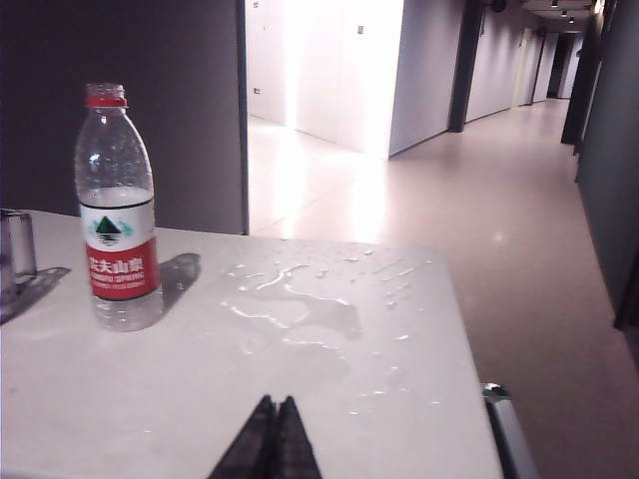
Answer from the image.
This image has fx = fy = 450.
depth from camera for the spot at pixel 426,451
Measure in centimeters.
32.7

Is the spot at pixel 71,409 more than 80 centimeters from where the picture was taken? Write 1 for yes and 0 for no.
0

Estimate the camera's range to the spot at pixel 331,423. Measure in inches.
13.7

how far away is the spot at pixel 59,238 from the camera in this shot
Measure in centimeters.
66.9

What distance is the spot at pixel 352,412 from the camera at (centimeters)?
36.0

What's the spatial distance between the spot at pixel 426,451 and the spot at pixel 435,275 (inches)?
12.3

